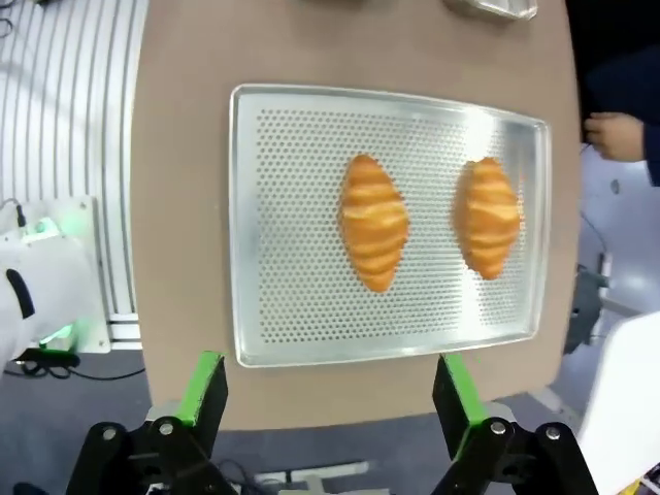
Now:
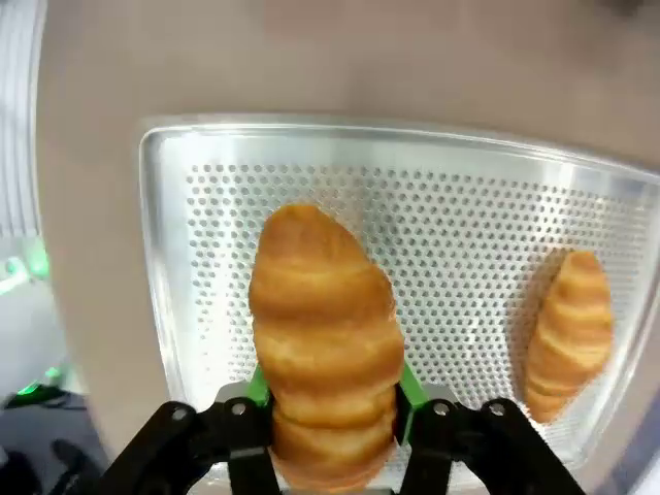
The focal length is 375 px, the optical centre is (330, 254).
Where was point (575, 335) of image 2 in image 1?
[492, 200]
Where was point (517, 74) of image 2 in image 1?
[435, 66]
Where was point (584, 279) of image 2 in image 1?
[489, 170]
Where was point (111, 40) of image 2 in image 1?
[206, 33]
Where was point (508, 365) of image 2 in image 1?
[455, 239]
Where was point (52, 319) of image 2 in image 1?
[81, 271]
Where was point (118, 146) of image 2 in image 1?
[208, 97]
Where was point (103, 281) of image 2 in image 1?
[182, 189]
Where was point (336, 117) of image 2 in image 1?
[343, 86]
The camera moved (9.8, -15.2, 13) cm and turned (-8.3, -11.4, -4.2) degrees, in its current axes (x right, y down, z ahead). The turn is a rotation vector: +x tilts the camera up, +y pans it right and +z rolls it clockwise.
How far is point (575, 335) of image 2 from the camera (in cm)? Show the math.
Match in image 1: (492, 200)
Lens distortion: too large to triangulate
Estimated depth ≈ 20.8 cm
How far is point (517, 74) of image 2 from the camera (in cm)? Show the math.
Match in image 1: (435, 66)
Lens distortion: too large to triangulate
Estimated depth ≈ 19.7 cm
